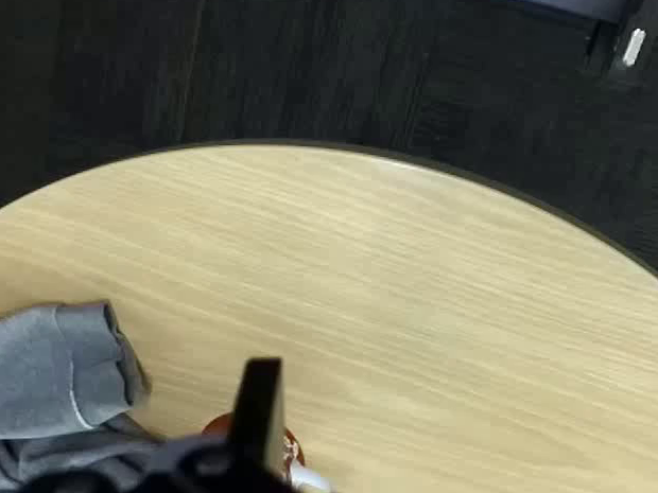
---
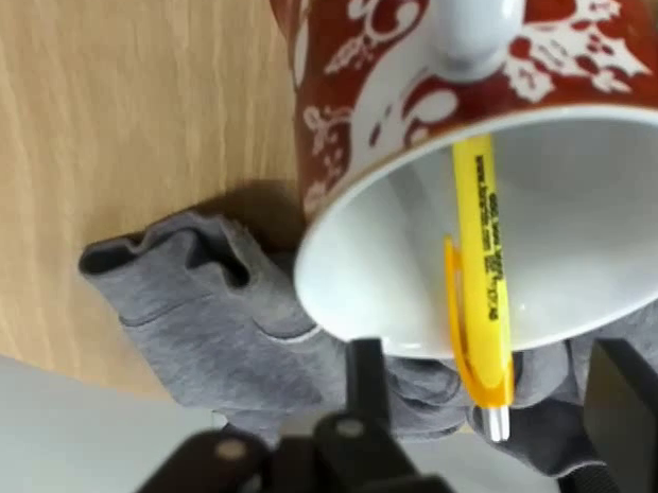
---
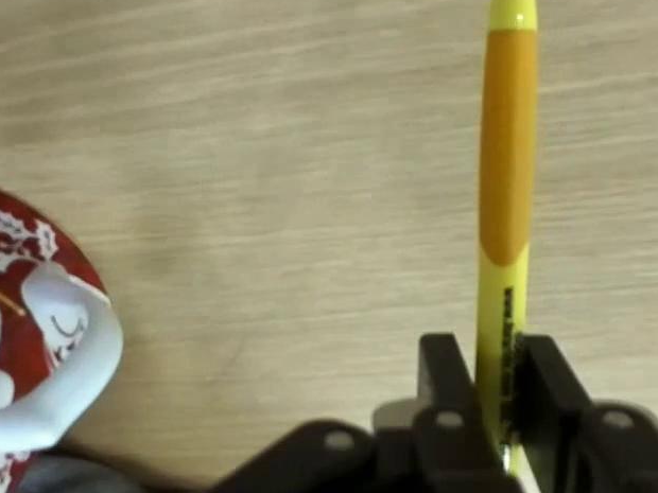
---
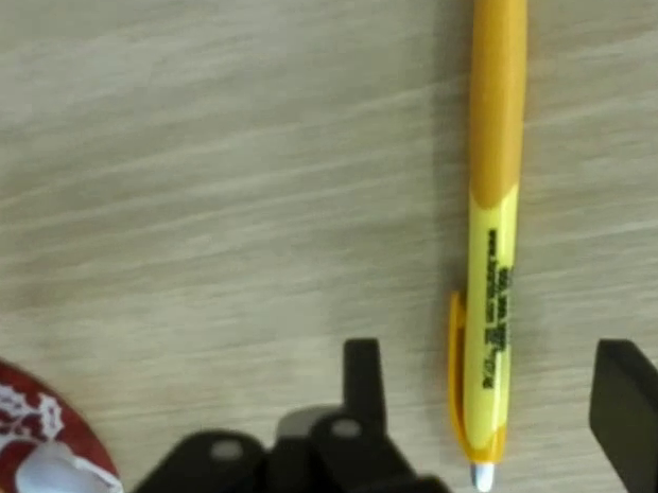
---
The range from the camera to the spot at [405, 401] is 0.2 metres.
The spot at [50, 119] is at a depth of 0.2 metres.
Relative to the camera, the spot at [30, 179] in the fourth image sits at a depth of 0.2 metres.
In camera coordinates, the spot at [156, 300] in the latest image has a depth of 0.2 metres.
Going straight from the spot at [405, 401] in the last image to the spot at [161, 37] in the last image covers 0.1 metres.
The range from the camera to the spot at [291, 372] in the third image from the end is 0.3 metres.
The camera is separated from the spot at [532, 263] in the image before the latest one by 0.2 metres.
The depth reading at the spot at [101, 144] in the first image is 1.4 metres.
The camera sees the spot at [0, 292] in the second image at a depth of 0.3 metres.
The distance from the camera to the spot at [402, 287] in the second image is 0.2 metres.
